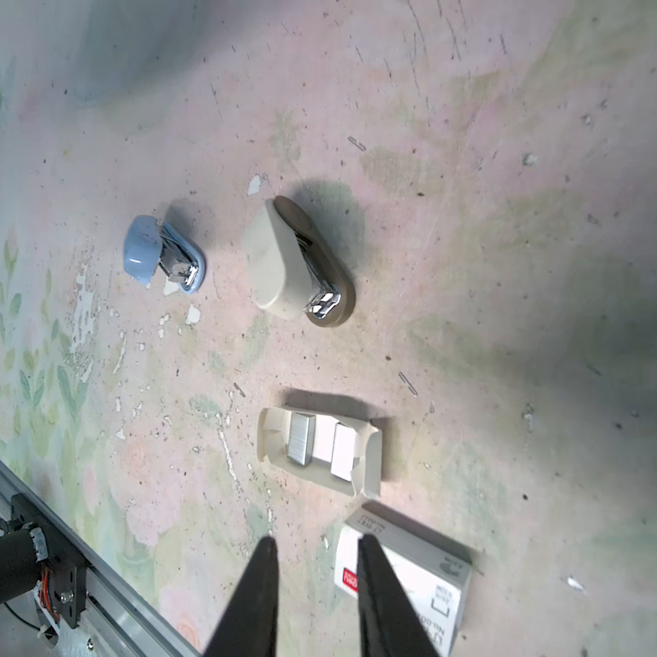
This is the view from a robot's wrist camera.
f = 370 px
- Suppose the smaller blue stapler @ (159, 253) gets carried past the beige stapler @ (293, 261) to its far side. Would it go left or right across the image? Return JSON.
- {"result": "right"}
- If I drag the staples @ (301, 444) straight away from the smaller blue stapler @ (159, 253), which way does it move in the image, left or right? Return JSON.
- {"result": "right"}
